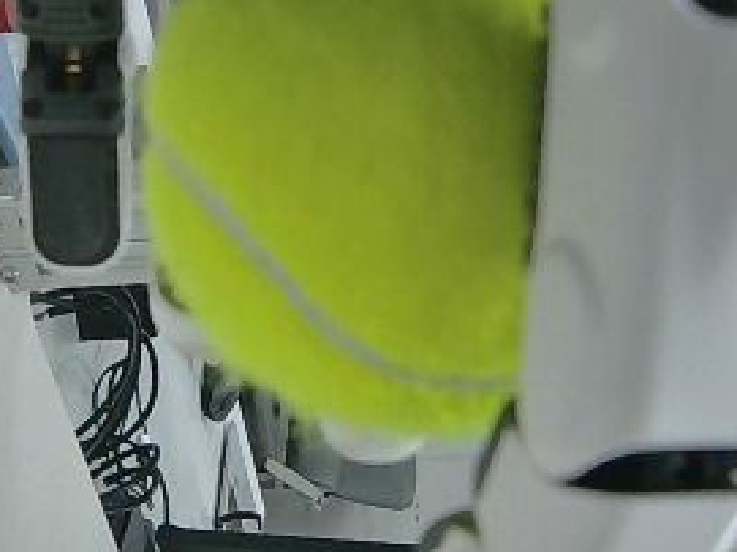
What's the distance between point x=58, y=172 and the ball at x=360, y=137? Write numbers in words.
ten centimetres

How far away does point x=547, y=210 sit from the point where this was shot? Write numbers in words.
nine centimetres

Quick one: depth of point x=390, y=31? Write numbers in words.
ten centimetres

